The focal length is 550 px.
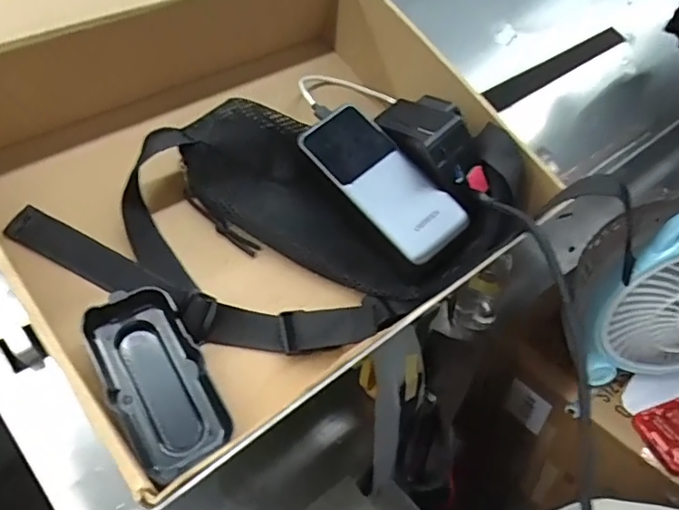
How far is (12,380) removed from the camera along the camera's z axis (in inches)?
13.05

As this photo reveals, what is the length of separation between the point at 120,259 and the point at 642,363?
1.962ft

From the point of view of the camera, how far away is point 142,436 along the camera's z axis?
12.37 inches

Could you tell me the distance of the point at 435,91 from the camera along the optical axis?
1.434 ft

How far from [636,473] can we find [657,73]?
1.574 feet

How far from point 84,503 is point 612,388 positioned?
616 mm

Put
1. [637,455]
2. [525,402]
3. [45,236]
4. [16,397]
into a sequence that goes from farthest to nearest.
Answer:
[525,402] → [637,455] → [45,236] → [16,397]

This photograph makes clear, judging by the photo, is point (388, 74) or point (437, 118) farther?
point (388, 74)

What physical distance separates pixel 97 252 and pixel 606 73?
578 mm

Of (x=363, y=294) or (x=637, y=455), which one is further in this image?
(x=637, y=455)

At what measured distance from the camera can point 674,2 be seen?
103.6cm

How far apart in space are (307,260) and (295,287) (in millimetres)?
21

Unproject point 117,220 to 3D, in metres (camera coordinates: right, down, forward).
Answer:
(-0.145, -0.023, 0.367)

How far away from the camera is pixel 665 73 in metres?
0.618

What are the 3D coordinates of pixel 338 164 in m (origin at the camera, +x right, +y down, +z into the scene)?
(0.000, -0.062, 0.376)

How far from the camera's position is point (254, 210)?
39.3 cm

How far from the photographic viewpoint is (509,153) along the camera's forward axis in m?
0.373

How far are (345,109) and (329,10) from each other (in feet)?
0.488

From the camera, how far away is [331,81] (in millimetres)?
481

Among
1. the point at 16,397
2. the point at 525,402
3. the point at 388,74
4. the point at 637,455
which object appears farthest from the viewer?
the point at 525,402

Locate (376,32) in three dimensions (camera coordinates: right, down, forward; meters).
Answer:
(0.031, -0.186, 0.459)

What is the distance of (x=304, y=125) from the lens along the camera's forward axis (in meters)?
0.445

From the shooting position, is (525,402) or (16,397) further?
(525,402)
